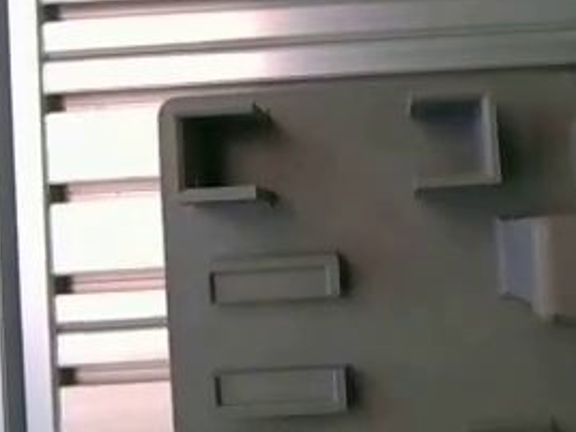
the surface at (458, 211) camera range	35.6 centimeters
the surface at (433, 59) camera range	36.5 centimeters
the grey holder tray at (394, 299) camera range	35.9 centimeters
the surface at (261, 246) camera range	36.6 centimeters
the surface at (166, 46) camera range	38.0 centimeters
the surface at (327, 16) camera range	37.1 centimeters
